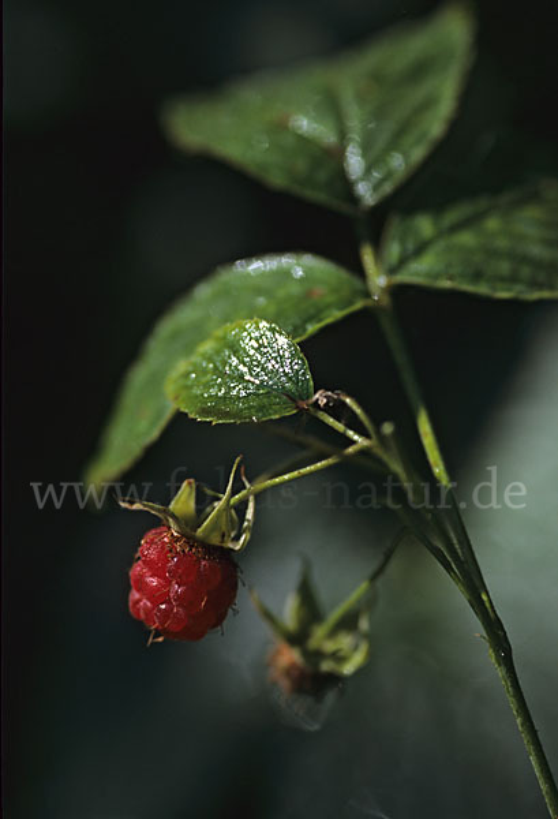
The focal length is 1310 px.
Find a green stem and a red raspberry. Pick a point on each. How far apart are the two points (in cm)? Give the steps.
Green stem: at (299, 472), depth ~ 15.7 cm
Red raspberry: at (180, 584), depth ~ 16.7 cm
Gap in the image plane ~ 2.1 cm
Depth gap = 16.7 - 15.7 = 1.0 cm
Total distance = sqrt(gap in the image plane**2 + depth gap**2) = sqrt(2.1**2 + 1.0**2) = 2.3 cm
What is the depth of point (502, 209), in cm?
21.2
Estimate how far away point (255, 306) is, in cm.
19.6
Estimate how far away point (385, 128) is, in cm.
22.4
